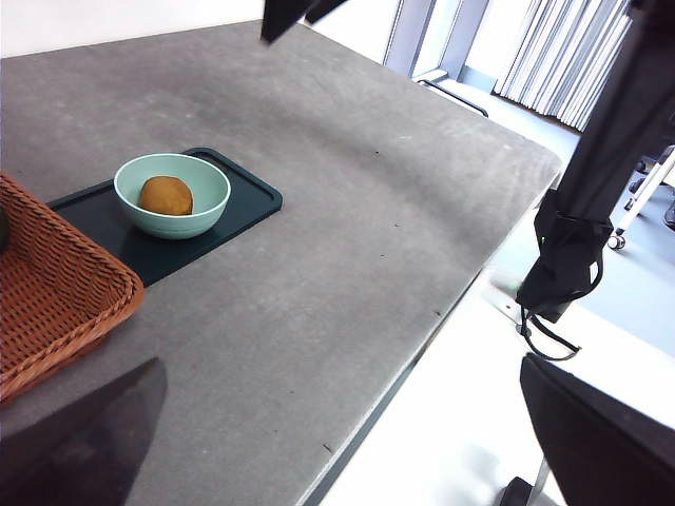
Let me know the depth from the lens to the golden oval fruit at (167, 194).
0.529 metres
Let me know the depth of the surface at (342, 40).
1.565 metres
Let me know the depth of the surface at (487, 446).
0.446 metres
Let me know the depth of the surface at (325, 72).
1.026 metres
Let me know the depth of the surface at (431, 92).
1.089 metres
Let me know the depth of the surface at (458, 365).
0.512 metres
